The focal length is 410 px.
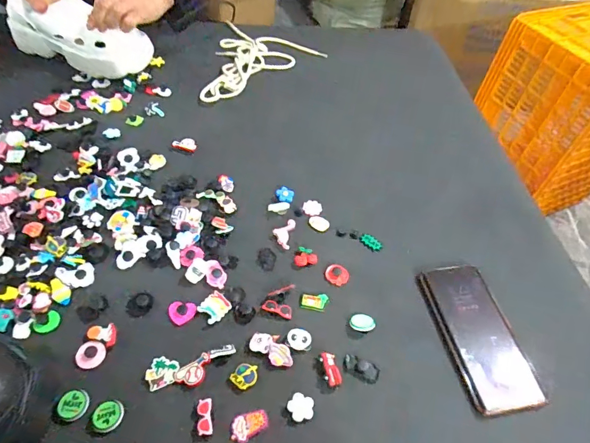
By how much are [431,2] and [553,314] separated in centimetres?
185.3

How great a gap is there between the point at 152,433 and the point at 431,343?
0.917 ft

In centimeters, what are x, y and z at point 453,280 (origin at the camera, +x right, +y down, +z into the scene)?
(18.3, 6.9, 47.6)

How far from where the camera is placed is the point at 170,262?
1.552 ft

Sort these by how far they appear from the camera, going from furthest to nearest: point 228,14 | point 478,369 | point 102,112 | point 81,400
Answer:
point 228,14 > point 102,112 > point 478,369 > point 81,400

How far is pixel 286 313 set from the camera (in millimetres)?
442

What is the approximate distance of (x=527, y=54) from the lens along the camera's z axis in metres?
1.329

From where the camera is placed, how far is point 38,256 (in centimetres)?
46.0

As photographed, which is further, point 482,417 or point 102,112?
point 102,112

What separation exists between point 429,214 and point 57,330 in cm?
46.0

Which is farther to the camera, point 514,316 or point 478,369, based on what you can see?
point 514,316

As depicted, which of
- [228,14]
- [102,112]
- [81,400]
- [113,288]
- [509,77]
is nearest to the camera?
[81,400]

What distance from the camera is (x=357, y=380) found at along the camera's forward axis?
0.396m

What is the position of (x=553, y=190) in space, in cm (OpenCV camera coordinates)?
(91.9, -10.9, 146.4)

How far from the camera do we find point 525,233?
1.746 feet

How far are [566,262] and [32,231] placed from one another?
2.099ft

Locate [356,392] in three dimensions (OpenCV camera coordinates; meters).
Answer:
(0.058, 0.162, 0.390)

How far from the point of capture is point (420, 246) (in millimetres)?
516

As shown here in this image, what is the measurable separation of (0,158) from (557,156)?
58.81 inches

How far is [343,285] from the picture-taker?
0.472 m

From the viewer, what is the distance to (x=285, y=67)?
2.532 feet

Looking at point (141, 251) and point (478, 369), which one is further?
point (141, 251)

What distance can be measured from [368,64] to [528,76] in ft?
2.832
